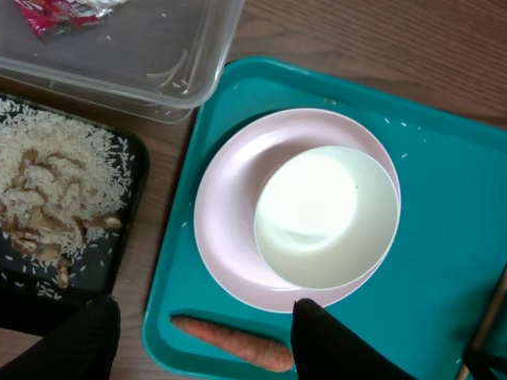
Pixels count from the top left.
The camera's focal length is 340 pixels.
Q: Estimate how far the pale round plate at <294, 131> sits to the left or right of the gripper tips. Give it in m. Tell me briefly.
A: Just about 0.075 meters right.
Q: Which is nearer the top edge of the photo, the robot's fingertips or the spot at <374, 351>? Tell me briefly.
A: The robot's fingertips are nearer the top of the photo than the spot at <374, 351>.
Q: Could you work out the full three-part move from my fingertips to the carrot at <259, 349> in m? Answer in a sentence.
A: The fingertips need to go 0.050 meters right, 0.207 meters down and 0.155 meters forward.
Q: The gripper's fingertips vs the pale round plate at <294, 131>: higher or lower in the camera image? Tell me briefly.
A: The gripper's fingertips are lower in the camera image.
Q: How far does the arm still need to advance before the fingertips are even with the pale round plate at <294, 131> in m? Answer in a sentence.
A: It's 0.215 meters.
